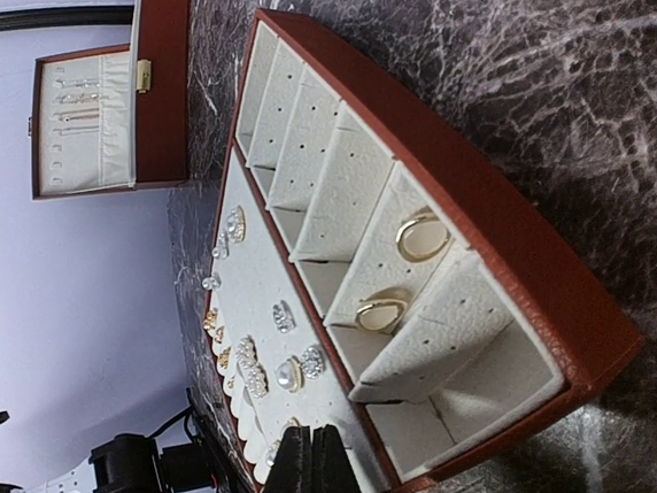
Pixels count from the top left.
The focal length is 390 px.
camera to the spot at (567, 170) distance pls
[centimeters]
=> 6.4 centimeters.
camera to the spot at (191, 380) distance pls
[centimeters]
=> 56.8 centimeters.
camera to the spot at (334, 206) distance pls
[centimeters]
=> 10.6 centimeters.
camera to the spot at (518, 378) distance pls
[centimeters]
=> 6.9 centimeters.
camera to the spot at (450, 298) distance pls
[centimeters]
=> 6.8 centimeters.
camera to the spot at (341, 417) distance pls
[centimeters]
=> 9.9 centimeters.
